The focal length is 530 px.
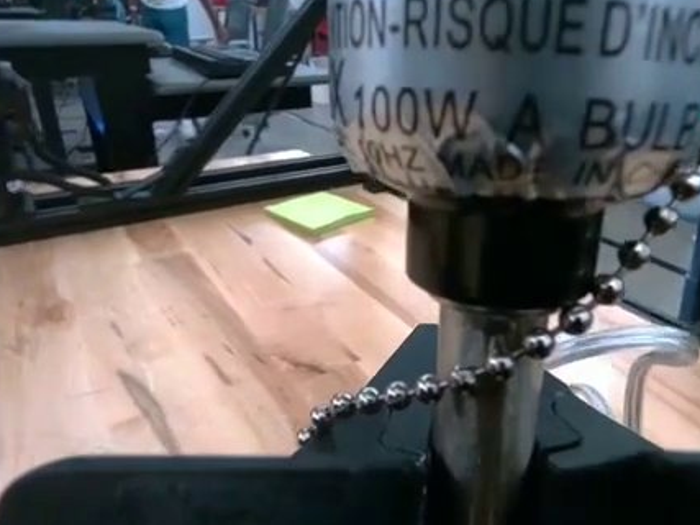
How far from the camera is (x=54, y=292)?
35.0cm

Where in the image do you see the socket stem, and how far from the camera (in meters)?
[487, 399], 0.057 meters

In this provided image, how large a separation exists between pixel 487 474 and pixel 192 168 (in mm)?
456

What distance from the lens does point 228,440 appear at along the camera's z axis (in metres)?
0.24

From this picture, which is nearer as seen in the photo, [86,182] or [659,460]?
[659,460]

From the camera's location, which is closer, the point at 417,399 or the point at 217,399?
the point at 417,399

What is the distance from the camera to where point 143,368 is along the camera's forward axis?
0.924 feet

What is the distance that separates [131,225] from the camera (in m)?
0.44

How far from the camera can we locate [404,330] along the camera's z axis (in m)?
0.31

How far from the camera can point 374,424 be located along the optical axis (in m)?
0.06

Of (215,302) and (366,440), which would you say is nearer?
(366,440)

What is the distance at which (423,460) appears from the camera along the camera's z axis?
0.06 meters

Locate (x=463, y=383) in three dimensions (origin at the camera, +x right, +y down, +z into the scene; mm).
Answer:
(13, 13, 58)

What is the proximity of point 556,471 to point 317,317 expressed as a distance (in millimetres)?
271

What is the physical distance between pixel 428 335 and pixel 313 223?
1.132 feet

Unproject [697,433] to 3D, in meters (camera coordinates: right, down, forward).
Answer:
(0.161, 0.080, 0.229)

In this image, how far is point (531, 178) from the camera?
5.0cm

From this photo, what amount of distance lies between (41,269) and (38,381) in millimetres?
125
